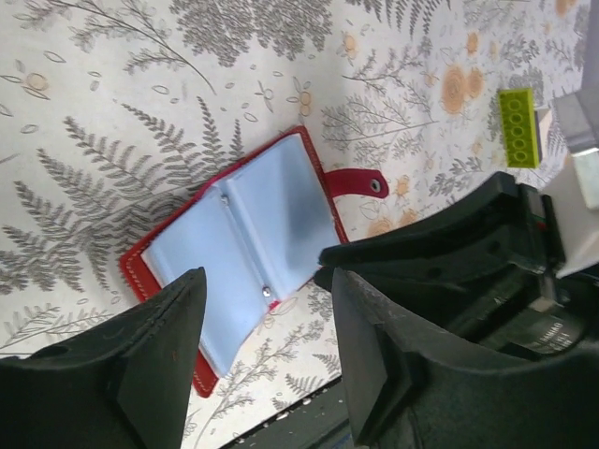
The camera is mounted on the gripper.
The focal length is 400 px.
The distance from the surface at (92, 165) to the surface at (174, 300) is 5.0 inches.
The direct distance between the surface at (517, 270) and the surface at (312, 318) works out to 6.6 inches.
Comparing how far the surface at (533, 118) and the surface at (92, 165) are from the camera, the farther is the surface at (533, 118).
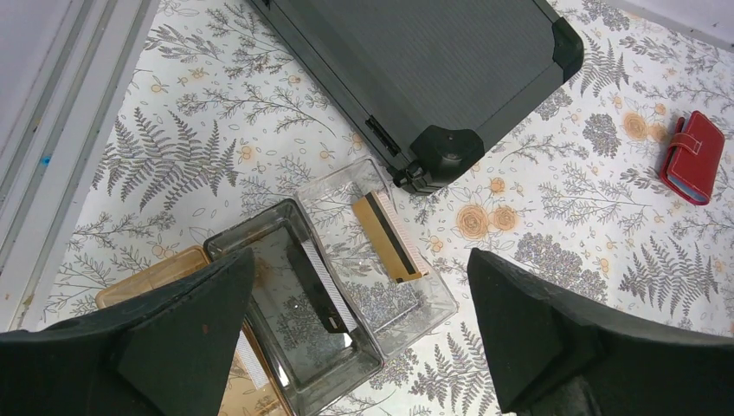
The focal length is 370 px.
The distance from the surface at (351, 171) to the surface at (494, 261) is 10.4 inches.
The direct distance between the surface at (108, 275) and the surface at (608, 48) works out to 26.1 inches.
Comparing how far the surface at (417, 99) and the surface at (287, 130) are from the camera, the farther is the surface at (287, 130).
